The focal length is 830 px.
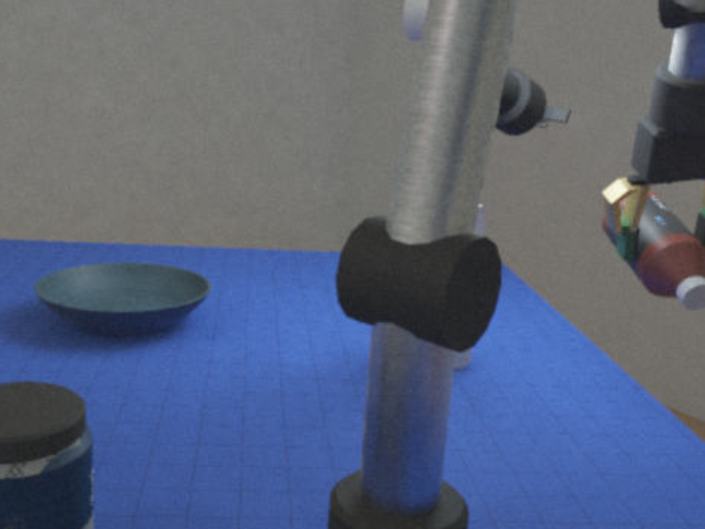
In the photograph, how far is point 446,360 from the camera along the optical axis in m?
0.473

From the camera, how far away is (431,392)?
0.472 meters

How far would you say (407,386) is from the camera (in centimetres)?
46.9

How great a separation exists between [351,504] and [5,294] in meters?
0.617

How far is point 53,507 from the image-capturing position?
42.8cm

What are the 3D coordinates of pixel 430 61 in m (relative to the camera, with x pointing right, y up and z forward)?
(0.042, 0.110, 0.451)

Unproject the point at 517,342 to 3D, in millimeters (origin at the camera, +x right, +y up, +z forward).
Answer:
(179, -85, 917)

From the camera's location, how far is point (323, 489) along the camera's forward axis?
58.3 centimetres

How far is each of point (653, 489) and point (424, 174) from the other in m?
0.328

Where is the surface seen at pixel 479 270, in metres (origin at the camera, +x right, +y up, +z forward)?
(0.069, -0.003, 0.459)

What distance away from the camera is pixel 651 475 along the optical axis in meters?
0.642

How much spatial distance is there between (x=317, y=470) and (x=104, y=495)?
0.152 metres

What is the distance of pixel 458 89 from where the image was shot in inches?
17.48

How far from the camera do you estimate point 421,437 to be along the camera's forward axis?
47.7 cm

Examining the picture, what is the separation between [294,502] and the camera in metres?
0.563
